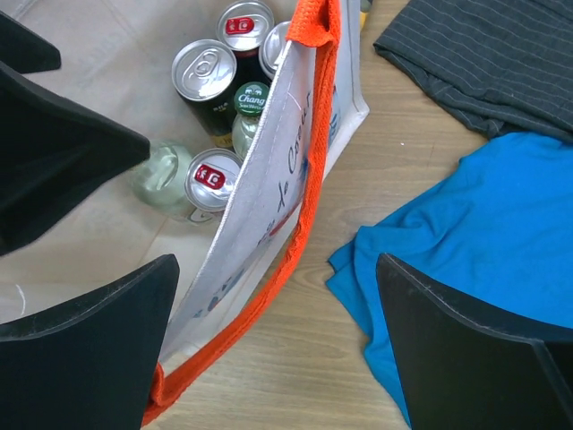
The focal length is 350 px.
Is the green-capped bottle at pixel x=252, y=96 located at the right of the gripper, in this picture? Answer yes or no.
no

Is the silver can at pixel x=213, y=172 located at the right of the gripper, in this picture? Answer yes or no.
no

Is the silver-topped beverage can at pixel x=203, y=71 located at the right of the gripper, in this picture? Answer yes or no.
no

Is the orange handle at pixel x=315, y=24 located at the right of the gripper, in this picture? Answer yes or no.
yes

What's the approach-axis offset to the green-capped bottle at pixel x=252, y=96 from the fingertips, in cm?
14.2 cm.

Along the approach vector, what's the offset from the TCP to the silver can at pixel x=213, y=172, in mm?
124 mm along the approach axis.

